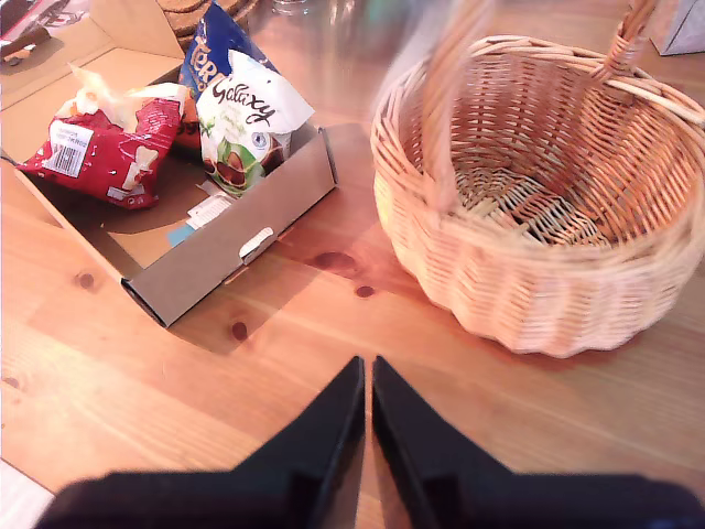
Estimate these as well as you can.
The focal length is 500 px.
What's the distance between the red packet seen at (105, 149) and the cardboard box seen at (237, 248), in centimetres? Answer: 15.3
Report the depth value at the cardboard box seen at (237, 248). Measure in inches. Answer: 16.0
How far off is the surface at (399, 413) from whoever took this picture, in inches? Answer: 3.8
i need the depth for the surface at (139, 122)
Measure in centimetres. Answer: 45.3
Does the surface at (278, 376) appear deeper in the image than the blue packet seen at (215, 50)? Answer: Nope.
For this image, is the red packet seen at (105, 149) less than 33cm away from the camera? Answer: Nope.
